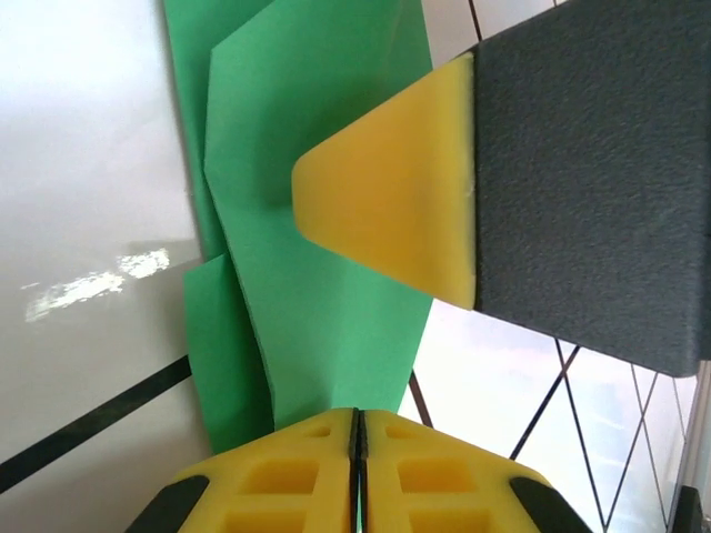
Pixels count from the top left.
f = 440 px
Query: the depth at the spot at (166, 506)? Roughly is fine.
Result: Relative to the camera, the spot at (166, 506) sits at a depth of 6 centimetres.
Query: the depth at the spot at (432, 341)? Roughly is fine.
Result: Relative to the camera, the spot at (432, 341) sits at a depth of 14 centimetres.
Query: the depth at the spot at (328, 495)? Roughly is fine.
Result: Relative to the camera, the spot at (328, 495) sits at a depth of 6 centimetres.
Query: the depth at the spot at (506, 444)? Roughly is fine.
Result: Relative to the camera, the spot at (506, 444) sits at a depth of 17 centimetres.
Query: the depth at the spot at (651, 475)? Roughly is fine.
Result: Relative to the camera, the spot at (651, 475) sits at a depth of 30 centimetres.
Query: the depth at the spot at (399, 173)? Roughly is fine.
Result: Relative to the camera, the spot at (399, 173) sits at a depth of 7 centimetres.
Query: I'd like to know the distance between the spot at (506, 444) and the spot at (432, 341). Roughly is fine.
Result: The distance separating the spot at (506, 444) and the spot at (432, 341) is roughly 6 centimetres.
